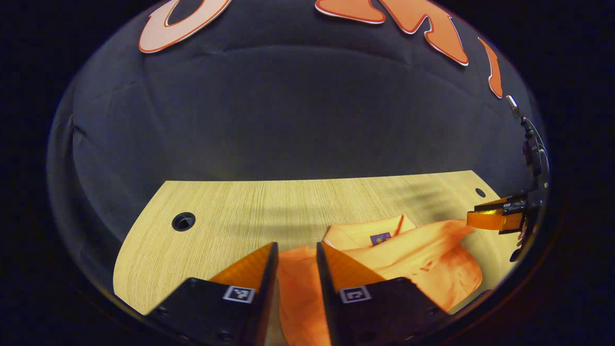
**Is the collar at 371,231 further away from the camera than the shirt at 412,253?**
Yes.

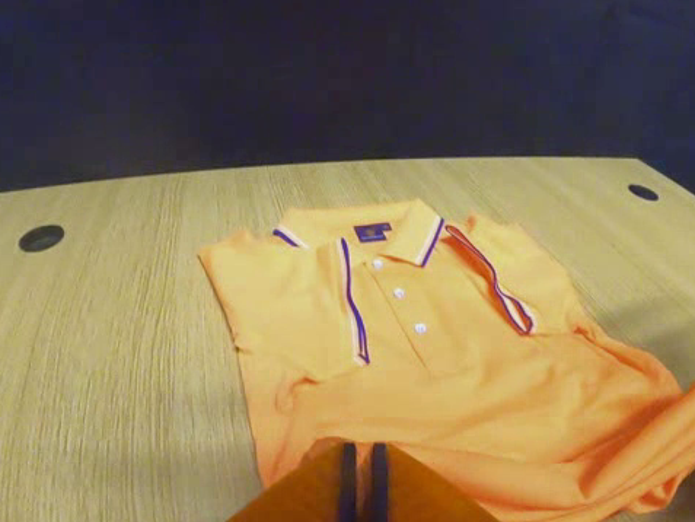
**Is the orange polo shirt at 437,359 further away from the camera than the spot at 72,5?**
No.

